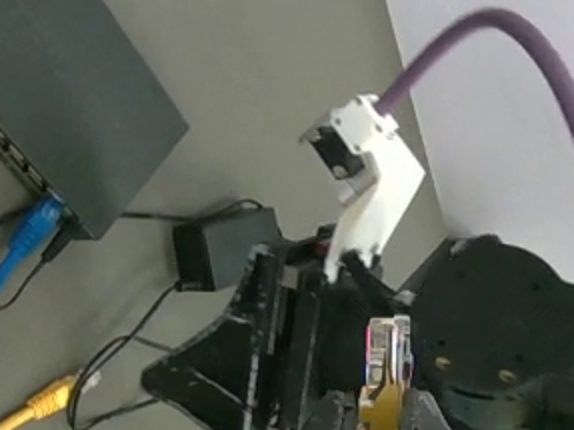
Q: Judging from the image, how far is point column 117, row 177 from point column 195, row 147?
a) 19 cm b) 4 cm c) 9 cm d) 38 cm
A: c) 9 cm
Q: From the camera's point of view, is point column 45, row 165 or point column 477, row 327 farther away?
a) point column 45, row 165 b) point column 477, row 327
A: a) point column 45, row 165
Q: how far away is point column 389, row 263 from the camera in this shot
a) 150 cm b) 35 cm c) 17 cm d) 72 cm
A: d) 72 cm
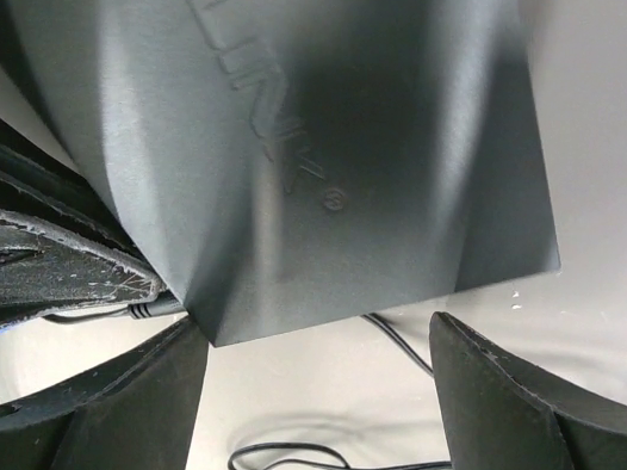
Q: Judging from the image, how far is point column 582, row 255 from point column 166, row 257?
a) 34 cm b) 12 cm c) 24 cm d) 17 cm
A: b) 12 cm
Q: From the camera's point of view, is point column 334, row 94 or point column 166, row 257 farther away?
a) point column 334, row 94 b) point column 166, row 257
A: b) point column 166, row 257
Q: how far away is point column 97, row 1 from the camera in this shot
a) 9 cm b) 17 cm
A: a) 9 cm
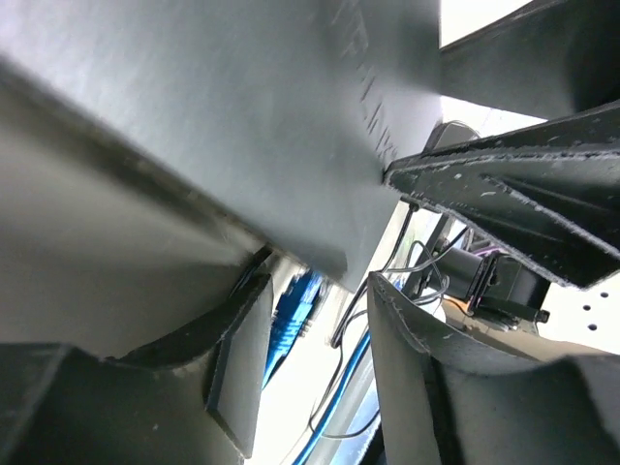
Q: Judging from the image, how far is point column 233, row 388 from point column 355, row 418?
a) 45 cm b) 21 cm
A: a) 45 cm
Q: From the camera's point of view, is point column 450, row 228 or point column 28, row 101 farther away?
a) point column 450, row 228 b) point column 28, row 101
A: a) point column 450, row 228
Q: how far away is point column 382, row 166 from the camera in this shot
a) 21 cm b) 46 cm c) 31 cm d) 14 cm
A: d) 14 cm
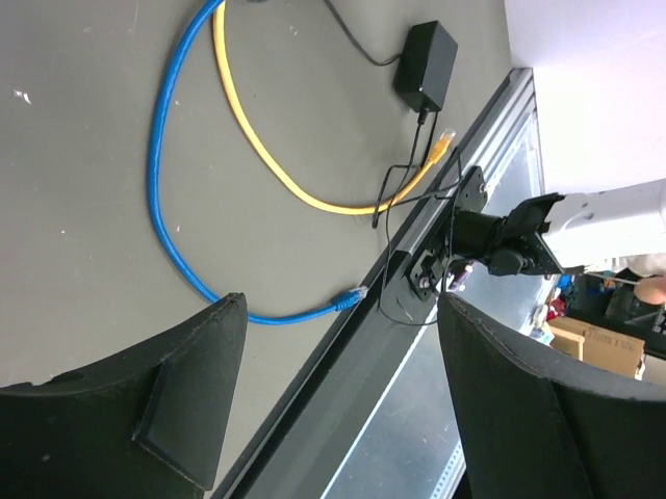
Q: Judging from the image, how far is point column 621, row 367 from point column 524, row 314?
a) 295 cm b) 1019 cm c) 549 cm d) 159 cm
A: a) 295 cm
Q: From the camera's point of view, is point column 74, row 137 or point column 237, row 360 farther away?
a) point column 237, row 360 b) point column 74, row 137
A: b) point column 74, row 137
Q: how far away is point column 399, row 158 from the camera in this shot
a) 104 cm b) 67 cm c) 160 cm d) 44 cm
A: d) 44 cm
